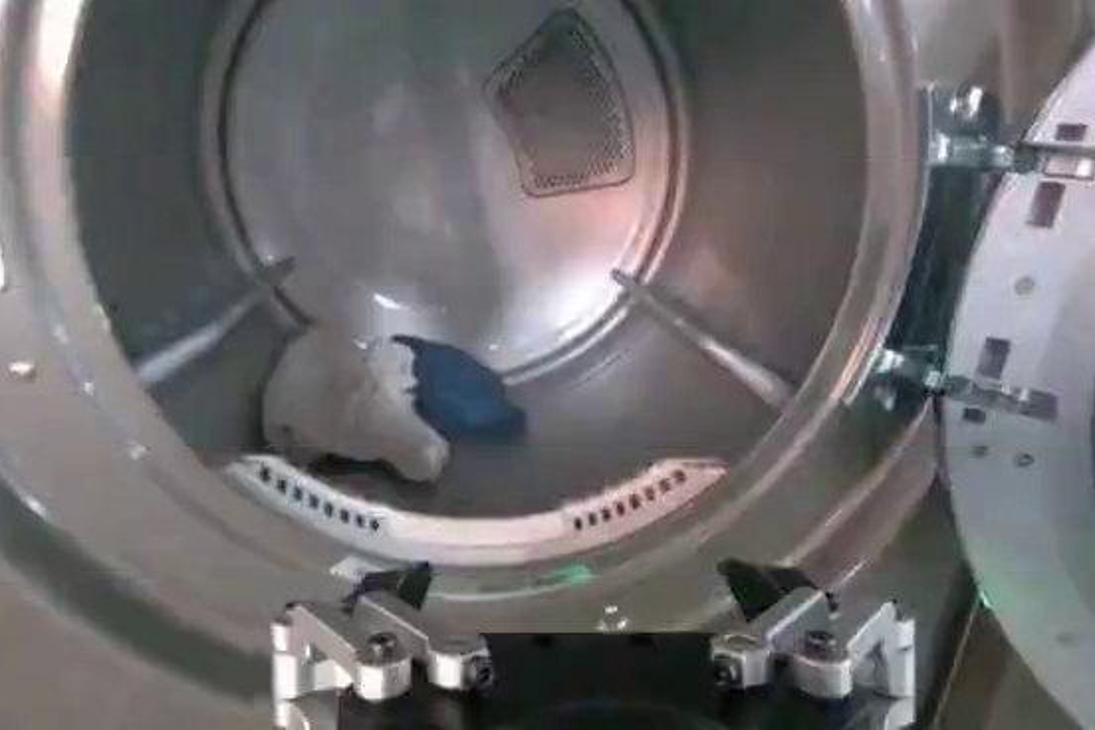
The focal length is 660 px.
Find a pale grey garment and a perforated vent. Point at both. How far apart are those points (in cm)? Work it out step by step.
Pale grey garment: at (338, 403), depth ≈ 6.4 cm
Perforated vent: at (554, 94), depth ≈ 7.6 cm
Gap in the image plane ≈ 4.1 cm
Depth gap = 7.6 − 6.4 = 1.2 cm
Straight-line distance = √(gap in the image plane² + depth gap²) = √(4.1² + 1.2²) = 4.3 cm
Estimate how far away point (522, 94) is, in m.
0.076
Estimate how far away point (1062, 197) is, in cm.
2.4
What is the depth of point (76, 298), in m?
0.025
